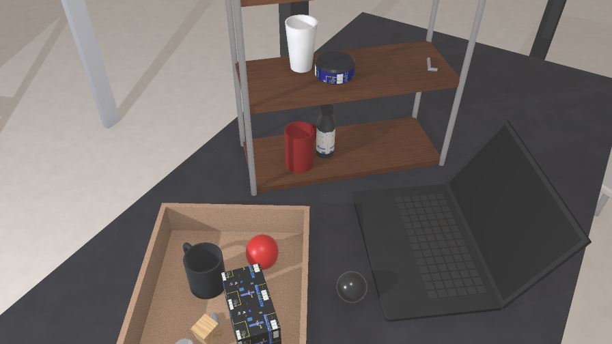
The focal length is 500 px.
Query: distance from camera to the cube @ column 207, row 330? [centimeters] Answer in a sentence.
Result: It's roughly 84.9 centimetres from the lens.
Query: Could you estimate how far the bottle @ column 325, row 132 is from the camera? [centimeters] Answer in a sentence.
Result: It's 116.4 centimetres away.
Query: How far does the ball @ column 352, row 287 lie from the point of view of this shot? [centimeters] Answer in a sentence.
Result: The camera is 90.7 centimetres from the ball @ column 352, row 287.
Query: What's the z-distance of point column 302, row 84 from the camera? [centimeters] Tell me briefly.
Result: Looks like 105.3 centimetres.
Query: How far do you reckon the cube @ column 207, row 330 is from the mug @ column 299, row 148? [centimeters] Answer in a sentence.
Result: The distance is about 45.0 centimetres.
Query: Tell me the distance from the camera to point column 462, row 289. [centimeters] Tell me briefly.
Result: 94.9 centimetres or so.
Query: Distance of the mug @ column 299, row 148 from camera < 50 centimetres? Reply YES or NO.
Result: NO
